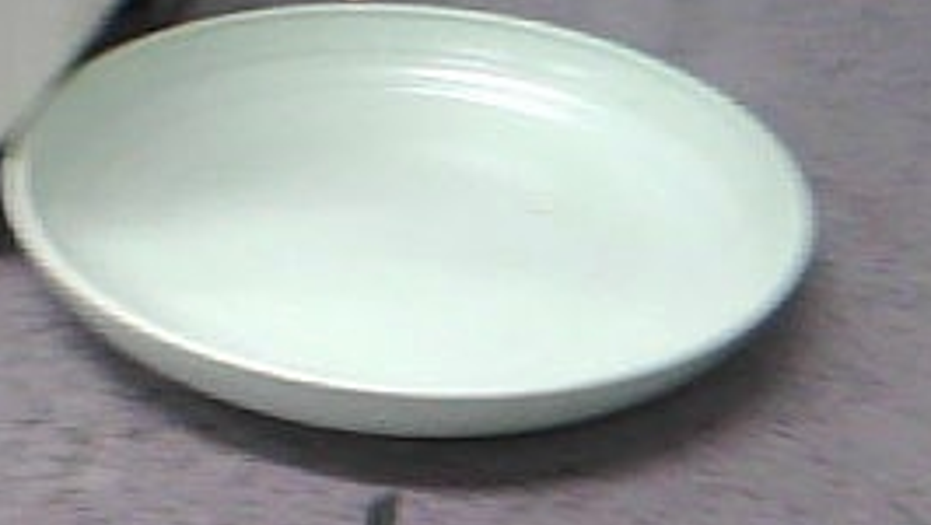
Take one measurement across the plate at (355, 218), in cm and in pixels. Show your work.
Actual size: about 18.9 cm
Edge pixels: (12, 220), (810, 220)
Size in the image = 810 - 12 = 798 px
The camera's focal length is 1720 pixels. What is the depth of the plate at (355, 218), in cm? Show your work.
Distance from the camera = focal length * actual size / size in the image = 1720 * 18.9 / 798 = 40.7 cm
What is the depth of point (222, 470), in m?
0.365
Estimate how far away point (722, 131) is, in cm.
45.9
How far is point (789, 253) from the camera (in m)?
0.400
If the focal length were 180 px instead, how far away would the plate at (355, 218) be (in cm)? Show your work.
Distance from the camera = focal length * actual size / size in the image = 180 * 18.9 / 798 = 4.3 cm
